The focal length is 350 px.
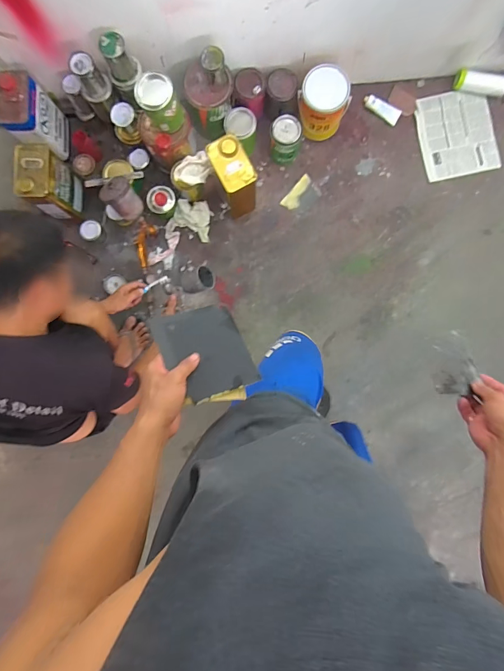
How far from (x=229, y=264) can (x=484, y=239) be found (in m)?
0.961

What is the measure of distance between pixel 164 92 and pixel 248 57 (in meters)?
0.352

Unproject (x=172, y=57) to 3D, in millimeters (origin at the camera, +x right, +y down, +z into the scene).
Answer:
(-252, -885, 1117)

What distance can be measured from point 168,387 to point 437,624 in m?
0.367

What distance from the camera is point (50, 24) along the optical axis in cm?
102.6

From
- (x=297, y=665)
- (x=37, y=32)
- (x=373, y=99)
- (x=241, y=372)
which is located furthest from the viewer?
(x=373, y=99)

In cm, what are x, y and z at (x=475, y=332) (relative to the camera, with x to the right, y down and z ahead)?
(87.5, -1.0, 137.8)

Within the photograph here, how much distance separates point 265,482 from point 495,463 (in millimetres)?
356

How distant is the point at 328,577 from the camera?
0.664ft

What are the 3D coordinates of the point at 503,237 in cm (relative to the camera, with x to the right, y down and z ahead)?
(94.2, -36.6, 131.8)

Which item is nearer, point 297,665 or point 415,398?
point 297,665

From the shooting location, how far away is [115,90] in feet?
3.718

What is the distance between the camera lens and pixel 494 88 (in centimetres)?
124.7

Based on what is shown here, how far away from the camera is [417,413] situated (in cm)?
133.2

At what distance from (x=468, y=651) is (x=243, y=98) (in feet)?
4.659

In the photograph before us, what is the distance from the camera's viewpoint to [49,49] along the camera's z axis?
1079 mm

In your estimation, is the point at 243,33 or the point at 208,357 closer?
the point at 208,357

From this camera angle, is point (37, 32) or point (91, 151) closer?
point (37, 32)

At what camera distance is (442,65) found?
124.5cm

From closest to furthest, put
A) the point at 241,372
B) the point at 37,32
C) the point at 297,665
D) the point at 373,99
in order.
1. the point at 297,665
2. the point at 241,372
3. the point at 37,32
4. the point at 373,99

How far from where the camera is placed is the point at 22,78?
1.097 metres

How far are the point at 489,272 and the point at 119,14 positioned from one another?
150.2 centimetres

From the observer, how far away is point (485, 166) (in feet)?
4.218
